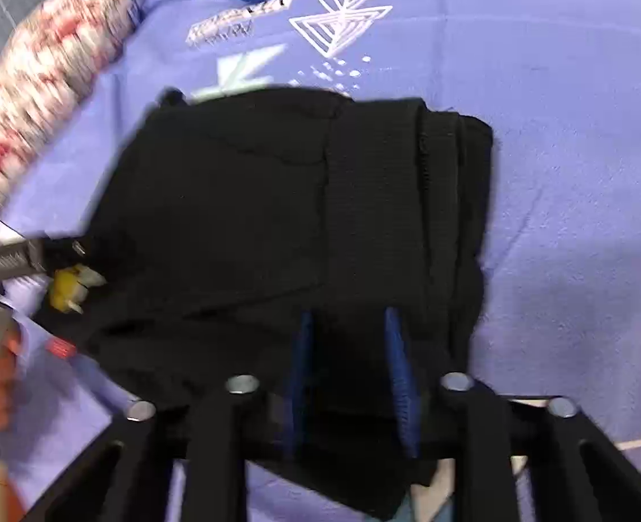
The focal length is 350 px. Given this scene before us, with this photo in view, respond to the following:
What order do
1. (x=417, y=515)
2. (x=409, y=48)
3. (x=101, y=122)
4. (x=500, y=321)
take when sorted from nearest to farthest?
(x=417, y=515) < (x=500, y=321) < (x=409, y=48) < (x=101, y=122)

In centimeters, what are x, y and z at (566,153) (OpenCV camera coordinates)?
(13.9, -5.9, 15.7)

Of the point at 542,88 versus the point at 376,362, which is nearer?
the point at 376,362

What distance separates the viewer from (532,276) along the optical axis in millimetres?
140

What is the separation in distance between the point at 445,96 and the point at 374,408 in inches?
7.75

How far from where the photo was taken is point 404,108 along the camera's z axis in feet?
0.48

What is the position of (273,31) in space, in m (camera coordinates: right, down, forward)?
(-0.056, -0.245, 0.320)

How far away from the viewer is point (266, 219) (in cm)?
16.1

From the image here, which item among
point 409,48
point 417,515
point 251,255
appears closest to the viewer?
point 417,515

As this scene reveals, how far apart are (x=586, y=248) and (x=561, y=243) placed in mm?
14

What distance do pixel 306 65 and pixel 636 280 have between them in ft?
0.98

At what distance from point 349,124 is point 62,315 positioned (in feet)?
0.66

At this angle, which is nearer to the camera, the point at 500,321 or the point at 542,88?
the point at 500,321

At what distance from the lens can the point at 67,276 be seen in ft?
0.57

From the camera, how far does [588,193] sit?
14.4 cm

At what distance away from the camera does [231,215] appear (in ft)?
0.55

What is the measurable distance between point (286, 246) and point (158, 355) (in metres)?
0.08

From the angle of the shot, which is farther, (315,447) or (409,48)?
(409,48)

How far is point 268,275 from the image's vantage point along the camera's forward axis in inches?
6.26

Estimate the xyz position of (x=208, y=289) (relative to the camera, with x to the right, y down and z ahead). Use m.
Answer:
(-0.055, 0.015, 0.168)

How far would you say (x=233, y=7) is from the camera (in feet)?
1.24

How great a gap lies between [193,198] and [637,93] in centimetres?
30.2

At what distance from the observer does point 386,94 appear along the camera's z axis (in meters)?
0.23
